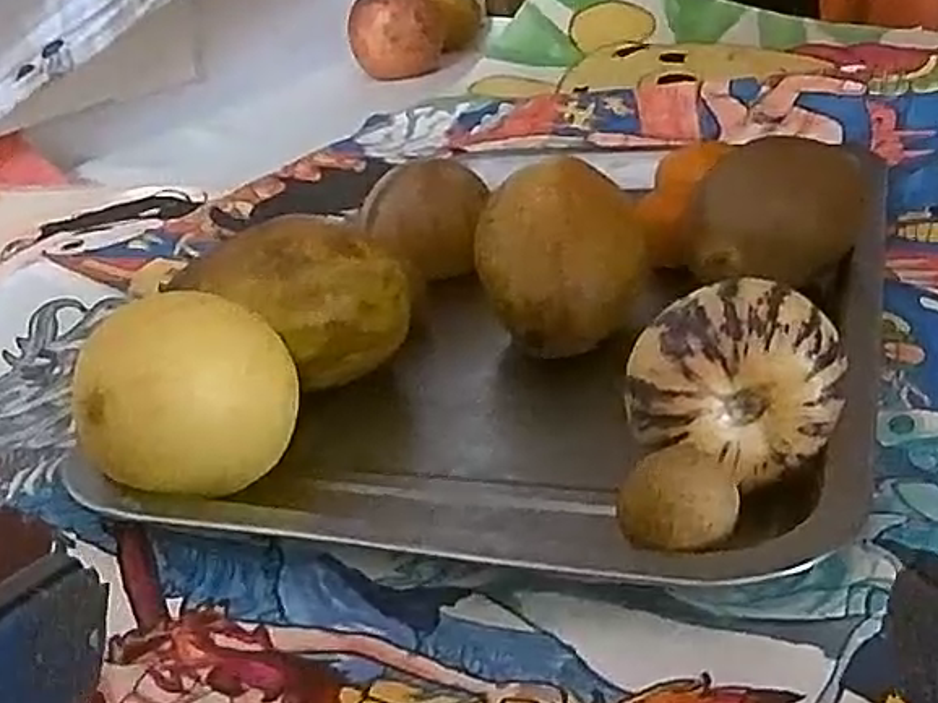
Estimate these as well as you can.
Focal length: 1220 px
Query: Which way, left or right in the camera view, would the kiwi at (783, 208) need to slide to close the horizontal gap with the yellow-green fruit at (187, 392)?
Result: left
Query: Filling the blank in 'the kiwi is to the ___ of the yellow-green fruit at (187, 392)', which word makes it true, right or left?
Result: right
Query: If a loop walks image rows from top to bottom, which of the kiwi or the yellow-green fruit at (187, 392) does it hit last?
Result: the yellow-green fruit
